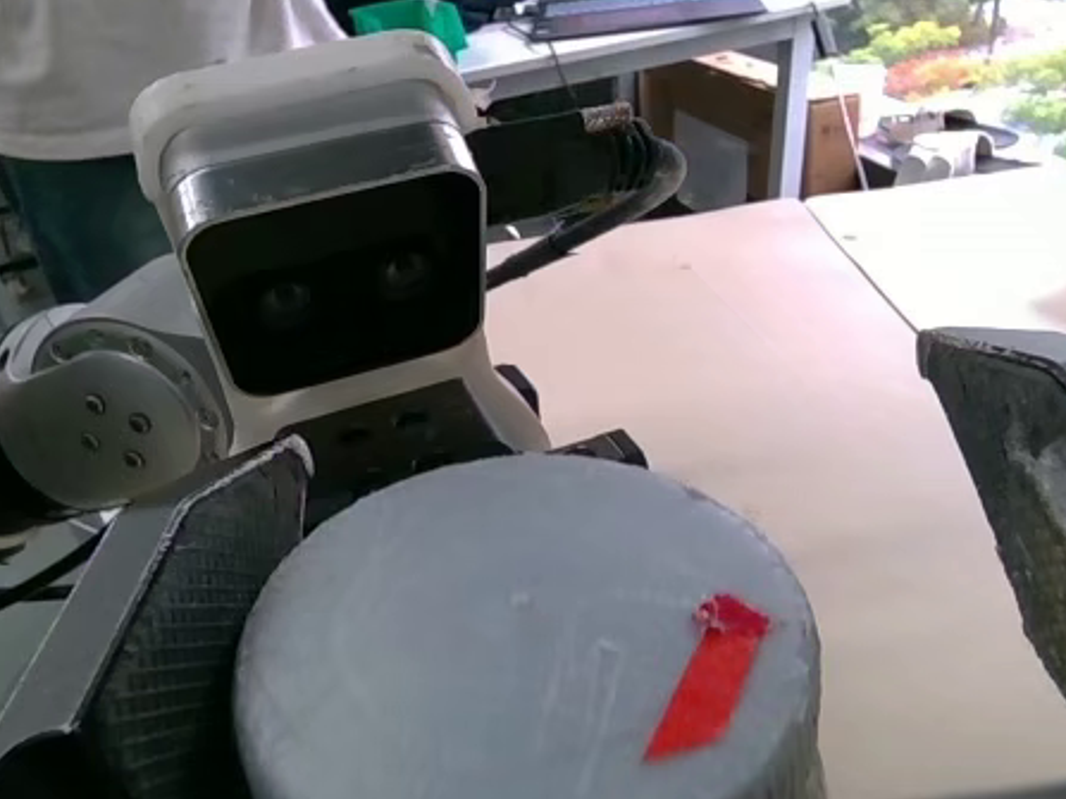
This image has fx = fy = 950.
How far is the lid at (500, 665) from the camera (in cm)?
7.3
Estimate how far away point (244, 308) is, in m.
0.124
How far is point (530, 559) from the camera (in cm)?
8.0
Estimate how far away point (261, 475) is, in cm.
9.5
